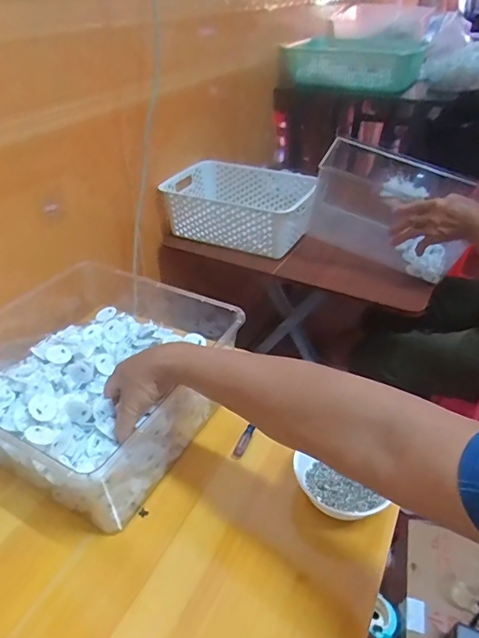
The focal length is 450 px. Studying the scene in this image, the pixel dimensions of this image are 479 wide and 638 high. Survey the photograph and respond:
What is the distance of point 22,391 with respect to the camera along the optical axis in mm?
557

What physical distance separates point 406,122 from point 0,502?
1.964 m

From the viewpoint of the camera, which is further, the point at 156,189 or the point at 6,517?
the point at 156,189

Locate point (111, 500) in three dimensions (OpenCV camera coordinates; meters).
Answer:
(-0.129, 0.183, 0.454)

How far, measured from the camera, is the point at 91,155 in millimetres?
780

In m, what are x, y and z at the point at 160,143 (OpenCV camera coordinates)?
(-0.299, -0.665, 1.704)

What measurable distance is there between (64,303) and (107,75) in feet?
1.263

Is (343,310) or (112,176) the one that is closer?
(112,176)

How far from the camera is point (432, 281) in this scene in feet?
2.785

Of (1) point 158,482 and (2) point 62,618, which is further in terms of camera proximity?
(1) point 158,482

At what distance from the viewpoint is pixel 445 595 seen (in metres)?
0.683

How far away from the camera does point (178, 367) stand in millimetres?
446

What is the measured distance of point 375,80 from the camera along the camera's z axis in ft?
3.930

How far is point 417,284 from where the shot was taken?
84.4 centimetres

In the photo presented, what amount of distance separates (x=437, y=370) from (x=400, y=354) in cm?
9.1

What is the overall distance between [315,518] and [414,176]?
35.56 inches

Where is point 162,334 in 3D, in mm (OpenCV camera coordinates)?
(-112, 22, 651)

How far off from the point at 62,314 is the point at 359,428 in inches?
23.51

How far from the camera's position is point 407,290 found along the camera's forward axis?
853 mm

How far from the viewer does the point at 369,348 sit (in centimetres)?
113.6

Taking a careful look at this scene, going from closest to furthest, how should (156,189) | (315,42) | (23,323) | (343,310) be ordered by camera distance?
(23,323) → (156,189) → (343,310) → (315,42)

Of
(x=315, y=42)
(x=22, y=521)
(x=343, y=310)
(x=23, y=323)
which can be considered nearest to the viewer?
(x=22, y=521)

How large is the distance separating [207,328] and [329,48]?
3.126 feet
